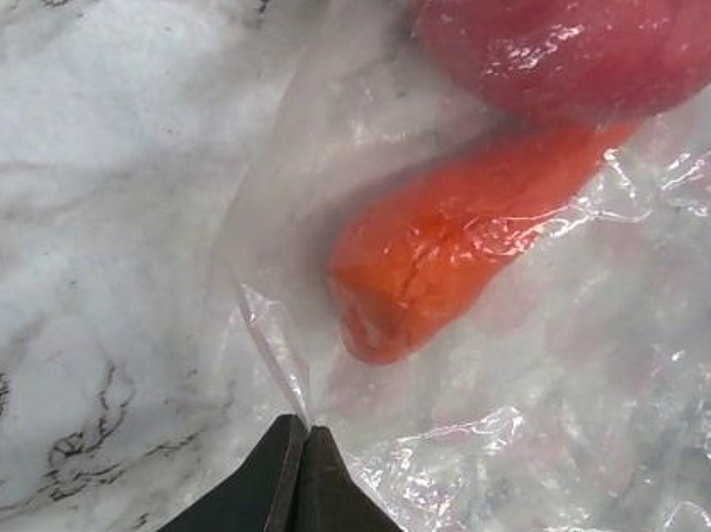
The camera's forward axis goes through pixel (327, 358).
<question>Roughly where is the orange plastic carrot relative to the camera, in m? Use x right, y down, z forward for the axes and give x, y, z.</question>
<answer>(0.022, -0.024, 0.158)</answer>
